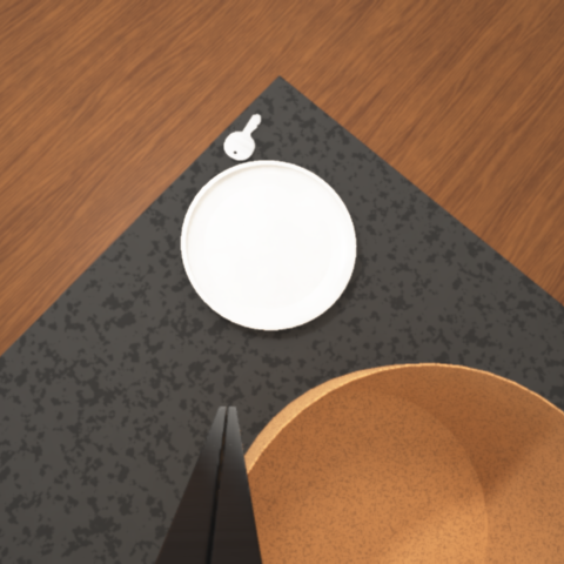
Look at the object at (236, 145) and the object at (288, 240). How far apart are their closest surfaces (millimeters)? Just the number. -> 11
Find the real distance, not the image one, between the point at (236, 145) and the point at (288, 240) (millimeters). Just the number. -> 100
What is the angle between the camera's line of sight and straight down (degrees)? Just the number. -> 13
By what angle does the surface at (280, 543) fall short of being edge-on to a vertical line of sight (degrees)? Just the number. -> 90
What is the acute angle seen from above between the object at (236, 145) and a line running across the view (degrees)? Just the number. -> 61
